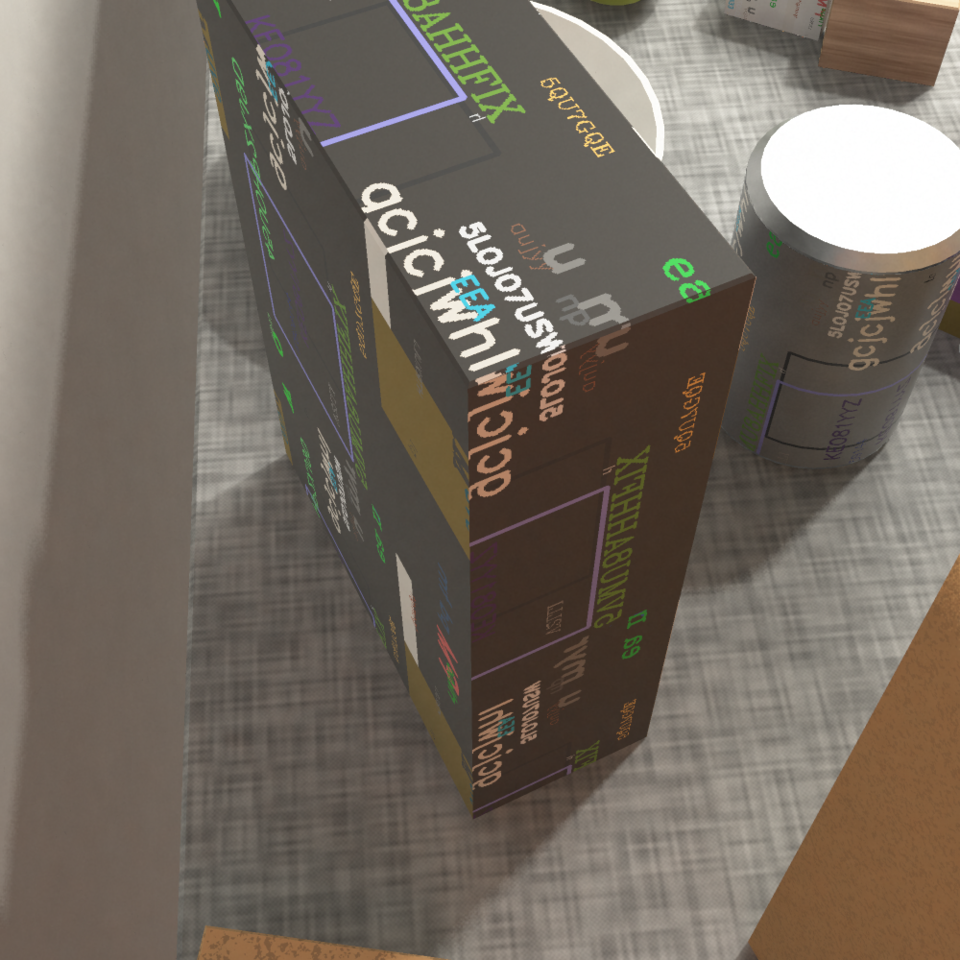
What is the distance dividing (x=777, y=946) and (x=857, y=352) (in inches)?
7.24

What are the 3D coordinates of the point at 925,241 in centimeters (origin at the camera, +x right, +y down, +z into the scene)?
(13.3, -7.1, 41.3)

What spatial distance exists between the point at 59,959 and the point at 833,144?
1.727 feet

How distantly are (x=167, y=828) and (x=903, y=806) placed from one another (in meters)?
0.785

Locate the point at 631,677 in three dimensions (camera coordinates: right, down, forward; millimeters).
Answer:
(43, 56, 394)

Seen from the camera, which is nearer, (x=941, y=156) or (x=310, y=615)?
(x=941, y=156)

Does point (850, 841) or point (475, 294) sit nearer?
point (475, 294)

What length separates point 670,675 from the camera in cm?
45.3

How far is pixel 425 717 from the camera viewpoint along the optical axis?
43.5 cm

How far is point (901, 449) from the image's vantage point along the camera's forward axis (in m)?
0.505

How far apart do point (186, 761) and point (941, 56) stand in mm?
436

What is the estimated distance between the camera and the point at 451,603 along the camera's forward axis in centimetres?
33.3

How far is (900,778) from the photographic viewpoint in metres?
0.275

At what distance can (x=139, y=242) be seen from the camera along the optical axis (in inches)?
40.95

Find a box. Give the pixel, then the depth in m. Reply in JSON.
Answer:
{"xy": [482, 357], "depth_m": 0.252}

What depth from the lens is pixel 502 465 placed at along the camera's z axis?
0.900 feet

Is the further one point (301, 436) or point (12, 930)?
point (12, 930)

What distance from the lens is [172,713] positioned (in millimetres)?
1030
